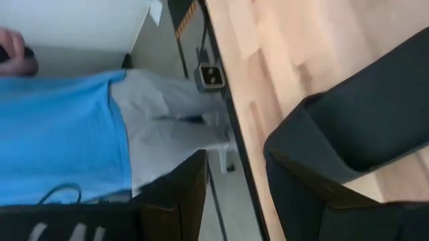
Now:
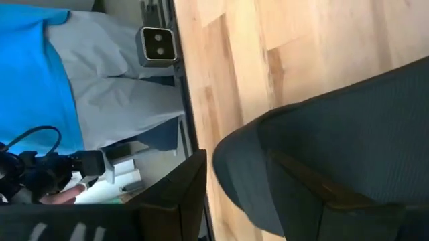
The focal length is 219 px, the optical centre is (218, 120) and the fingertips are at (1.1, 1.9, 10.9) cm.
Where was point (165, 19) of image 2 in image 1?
[211, 60]
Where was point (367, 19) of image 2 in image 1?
[360, 36]
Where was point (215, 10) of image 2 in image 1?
[252, 47]
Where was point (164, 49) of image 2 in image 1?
[215, 79]
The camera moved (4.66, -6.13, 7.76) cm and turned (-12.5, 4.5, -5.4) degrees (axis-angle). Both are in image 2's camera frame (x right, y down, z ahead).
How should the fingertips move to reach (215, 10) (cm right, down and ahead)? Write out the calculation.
Match in image 1: (252, 47)
Lens distortion: small
Corrected for the turn = (252, 47) rotated by (12.5, -4.5, 5.4) degrees = (247, -7)
Shift in x = 247 - 215 = 32 px
Pixels from centre = 247 - 218 = 29 px
Depth = (focal length * move right - pixels from centre * move ahead) / shift = (219 * 4.66 - 29 * 7.76) / 32 = (1020.54 - 225.04) / 32 = 795.5 / 32 = 24.9 cm
Right of the camera ≈ -0.4 cm
Down from the camera ≈ -12.7 cm
From the fingertips = (right, down, depth) - fingertips = (-0.4, -12.7, 24.9) - (1.1, 1.9, 10.9) = (-1.5, -14.6, 14.0) cm
Is that point where the fingertips would close? no
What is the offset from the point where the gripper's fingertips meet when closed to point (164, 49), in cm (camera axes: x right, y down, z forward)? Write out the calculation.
Match in image 1: (215, 79)
Lens distortion: small
Corrected for the turn = (215, 79) rotated by (12.5, -4.5, 5.4) degrees = (203, 25)
Shift in x = 203 - 164 = 39 px
Pixels from centre = 203 - 218 = -15 px
Depth = (focal length * move right - pixels from centre * move ahead) / shift = (219 * 4.66 - (-15) * 7.76) / 39 = (1020.54 - (-116.4)) / 39 = 1136.94 / 39 = 29.2 cm
Right of the camera ≈ -7.3 cm
Down from the camera ≈ -9.6 cm
From the fingertips = (right, down, depth) - fingertips = (-7.3, -9.6, 29.2) - (1.1, 1.9, 10.9) = (-8.4, -11.5, 18.3) cm
Is that point where the fingertips would close? no
